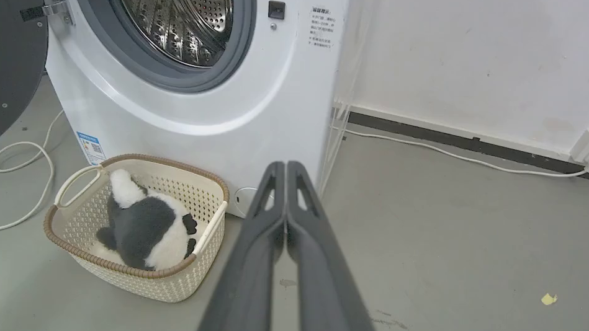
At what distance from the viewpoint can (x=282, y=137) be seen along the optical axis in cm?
50.1

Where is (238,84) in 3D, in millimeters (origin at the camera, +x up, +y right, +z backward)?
(132, -93, -488)

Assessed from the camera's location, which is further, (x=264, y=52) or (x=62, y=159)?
(x=62, y=159)

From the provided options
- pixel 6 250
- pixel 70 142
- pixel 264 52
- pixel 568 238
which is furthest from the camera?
pixel 70 142

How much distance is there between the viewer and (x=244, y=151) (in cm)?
55.2

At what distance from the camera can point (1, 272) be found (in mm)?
574

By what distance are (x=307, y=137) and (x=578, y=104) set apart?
0.81 metres

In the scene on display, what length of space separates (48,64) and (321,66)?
57.5 cm

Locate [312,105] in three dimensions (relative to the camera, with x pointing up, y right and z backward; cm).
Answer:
(8.8, 2.5, -44.7)

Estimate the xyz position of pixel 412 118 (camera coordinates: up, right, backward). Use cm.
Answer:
(15.0, 37.1, -98.3)

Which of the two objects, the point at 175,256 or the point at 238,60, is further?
the point at 175,256

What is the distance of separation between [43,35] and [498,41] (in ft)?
3.29

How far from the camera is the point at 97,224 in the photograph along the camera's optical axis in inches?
24.60

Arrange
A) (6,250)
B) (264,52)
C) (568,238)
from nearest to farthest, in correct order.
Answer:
(264,52)
(6,250)
(568,238)

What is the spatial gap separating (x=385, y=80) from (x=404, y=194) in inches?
13.89

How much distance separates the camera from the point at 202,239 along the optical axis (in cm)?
48.7

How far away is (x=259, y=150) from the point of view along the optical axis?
0.54 m

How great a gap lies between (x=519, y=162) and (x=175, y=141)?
39.06 inches

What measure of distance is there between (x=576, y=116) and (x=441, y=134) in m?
0.34

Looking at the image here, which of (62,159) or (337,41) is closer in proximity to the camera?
(337,41)

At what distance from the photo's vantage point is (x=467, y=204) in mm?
821

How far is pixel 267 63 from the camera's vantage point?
0.45m

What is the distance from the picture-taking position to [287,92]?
17.58 inches
